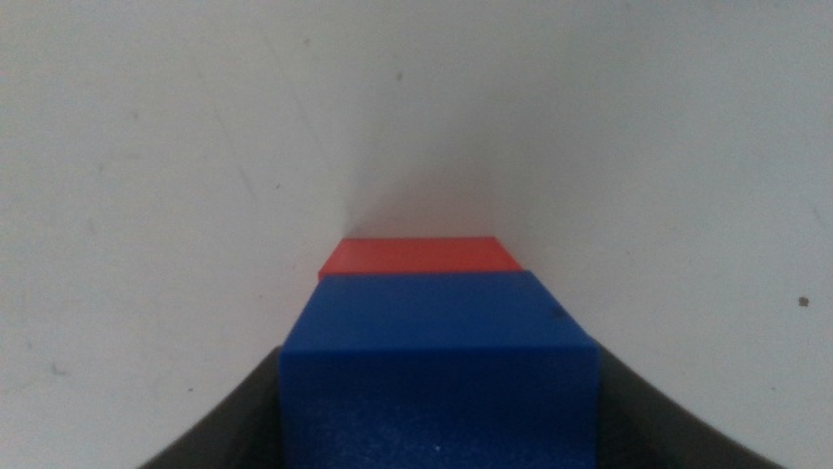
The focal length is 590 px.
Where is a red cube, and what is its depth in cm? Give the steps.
Pixel: (415, 255)
Endpoints: (327, 259), (508, 252)
Span in pixels = sqrt((508 - 327)^2 + (259 - 252)^2) = 181 px
Real span ≈ 5.4 cm
Depth = focal length * real span / span in pixels = 590 * 5.4 / 181 = 17.6 cm
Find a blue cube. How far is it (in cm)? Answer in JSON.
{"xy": [436, 378], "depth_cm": 9.8}
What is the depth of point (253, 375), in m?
0.10
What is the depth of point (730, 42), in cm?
18.8
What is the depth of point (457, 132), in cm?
18.9
